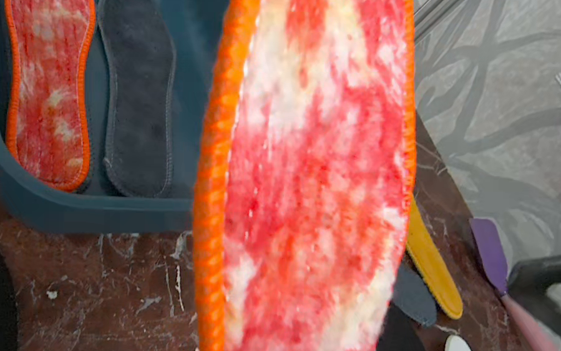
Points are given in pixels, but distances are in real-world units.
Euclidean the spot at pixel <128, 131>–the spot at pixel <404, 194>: 25.7 centimeters.
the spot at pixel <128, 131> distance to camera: 34.0 centimeters.
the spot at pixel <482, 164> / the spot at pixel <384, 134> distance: 68.1 centimeters.
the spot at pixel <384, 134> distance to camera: 14.1 centimeters.
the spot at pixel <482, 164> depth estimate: 75.5 centimeters.
